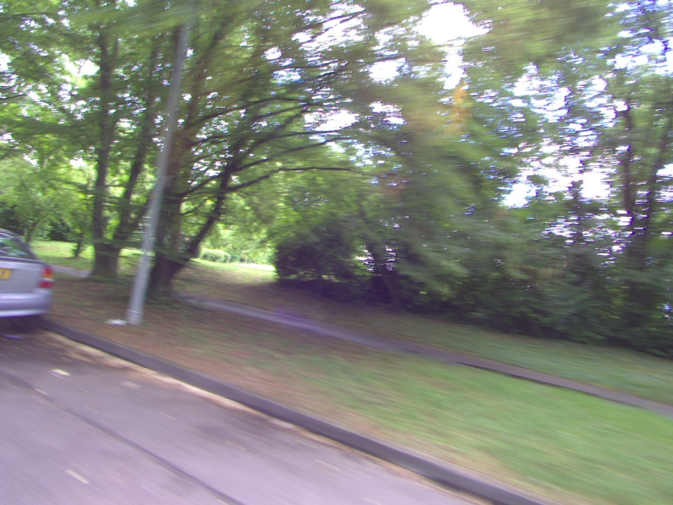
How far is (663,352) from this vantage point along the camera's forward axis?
39.2ft

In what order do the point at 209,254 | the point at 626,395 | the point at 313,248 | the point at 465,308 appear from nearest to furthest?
the point at 626,395, the point at 465,308, the point at 313,248, the point at 209,254

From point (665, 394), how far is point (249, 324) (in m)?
8.44

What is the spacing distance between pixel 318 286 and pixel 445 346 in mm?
7171

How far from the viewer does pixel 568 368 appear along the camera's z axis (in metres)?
9.55

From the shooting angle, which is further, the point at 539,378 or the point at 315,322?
the point at 315,322

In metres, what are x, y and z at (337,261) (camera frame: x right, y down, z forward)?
(0.01, 0.35, 16.30)

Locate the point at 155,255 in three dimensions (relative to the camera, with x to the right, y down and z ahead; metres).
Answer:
(-3.64, 0.05, 8.21)

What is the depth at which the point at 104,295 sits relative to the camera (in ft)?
28.3

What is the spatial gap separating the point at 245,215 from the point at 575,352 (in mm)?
15209

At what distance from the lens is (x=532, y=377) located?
8.28m

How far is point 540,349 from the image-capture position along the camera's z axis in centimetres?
1128

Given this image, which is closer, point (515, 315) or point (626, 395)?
point (626, 395)

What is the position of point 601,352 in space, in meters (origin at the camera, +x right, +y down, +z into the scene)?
(7.31, 2.68, 11.72)

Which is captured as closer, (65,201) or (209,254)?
(65,201)

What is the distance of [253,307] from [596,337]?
1028 centimetres

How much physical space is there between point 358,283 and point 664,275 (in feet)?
32.8

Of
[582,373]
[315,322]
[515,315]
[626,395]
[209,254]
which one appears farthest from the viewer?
[209,254]

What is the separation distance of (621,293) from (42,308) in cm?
1596

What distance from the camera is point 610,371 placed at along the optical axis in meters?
9.80

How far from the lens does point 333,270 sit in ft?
54.0

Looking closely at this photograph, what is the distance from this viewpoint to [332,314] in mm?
13312

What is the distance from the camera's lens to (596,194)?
51.6ft
